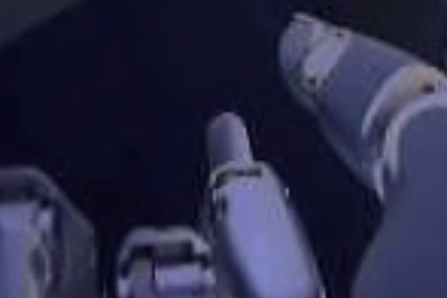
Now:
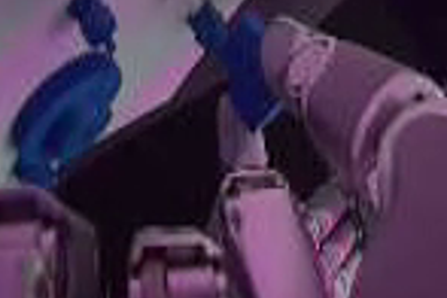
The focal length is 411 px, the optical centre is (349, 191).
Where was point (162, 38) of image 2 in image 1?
out of view
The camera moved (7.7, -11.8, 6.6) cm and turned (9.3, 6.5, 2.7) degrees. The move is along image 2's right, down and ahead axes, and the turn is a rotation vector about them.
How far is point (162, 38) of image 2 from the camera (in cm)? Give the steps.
Match in image 1: out of view, so can't triangulate
Depth by eye ≈ 22.7 cm
